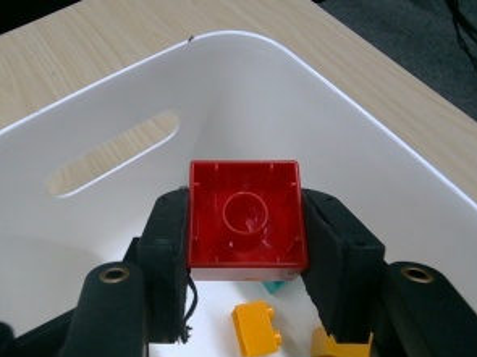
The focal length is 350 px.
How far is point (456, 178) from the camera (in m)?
0.306
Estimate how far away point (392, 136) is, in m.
0.143
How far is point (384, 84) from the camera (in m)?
0.353
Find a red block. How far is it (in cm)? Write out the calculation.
Pixel: (244, 222)
Opposite edges: (247, 162), (247, 278)
Apparent size = 278 - 162 = 116 px
Actual size ≈ 3.3 cm
Depth = focal length × actual size / apparent size = 350 × 3.3 / 116 = 10.0 cm
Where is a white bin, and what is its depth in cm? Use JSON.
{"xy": [0, 246], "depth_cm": 17.5}
